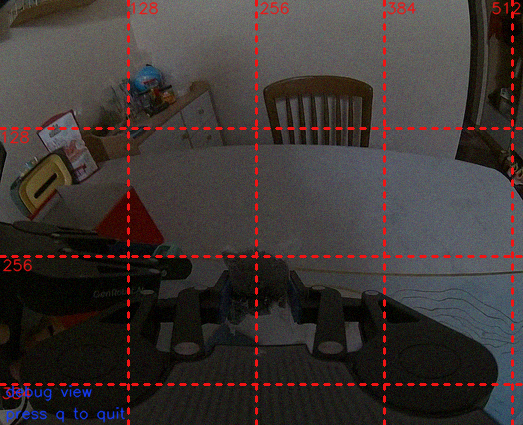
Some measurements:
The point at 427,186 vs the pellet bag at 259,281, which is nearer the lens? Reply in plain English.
Weighing the point at 427,186 against the pellet bag at 259,281 for camera distance, the nearer is the pellet bag at 259,281.
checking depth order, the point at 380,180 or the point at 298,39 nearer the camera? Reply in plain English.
Of the two, the point at 380,180 and the point at 298,39, the one nearest the camera is the point at 380,180.
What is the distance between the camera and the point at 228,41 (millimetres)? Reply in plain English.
The camera sees the point at 228,41 at a depth of 876 mm.
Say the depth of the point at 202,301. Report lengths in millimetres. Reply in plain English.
The point at 202,301 lies at roughly 94 mm from the camera.
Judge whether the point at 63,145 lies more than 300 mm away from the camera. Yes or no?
yes
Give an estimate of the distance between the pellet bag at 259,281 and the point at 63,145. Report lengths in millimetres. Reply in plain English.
The direct distance between the pellet bag at 259,281 and the point at 63,145 works out to 754 mm.
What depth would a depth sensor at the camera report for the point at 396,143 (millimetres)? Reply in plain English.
The estimated depth of the point at 396,143 from the camera is 1030 mm.
